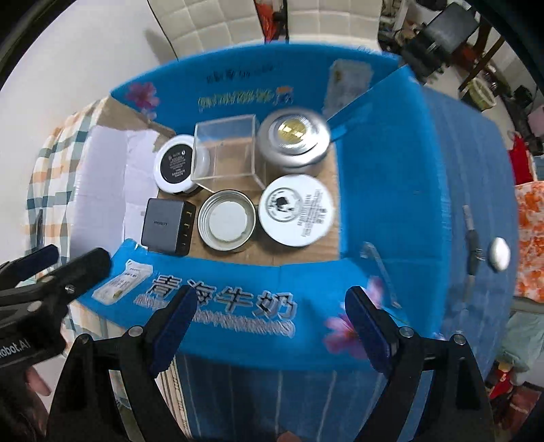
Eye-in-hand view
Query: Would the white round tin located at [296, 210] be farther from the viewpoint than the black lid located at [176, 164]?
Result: Nope
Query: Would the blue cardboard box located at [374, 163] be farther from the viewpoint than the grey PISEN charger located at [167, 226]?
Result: Nope
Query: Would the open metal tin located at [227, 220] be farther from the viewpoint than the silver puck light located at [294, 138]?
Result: Yep
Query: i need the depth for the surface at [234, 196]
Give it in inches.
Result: 7.7
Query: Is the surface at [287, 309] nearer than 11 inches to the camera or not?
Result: Yep
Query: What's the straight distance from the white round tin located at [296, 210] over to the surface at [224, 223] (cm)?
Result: 6.8
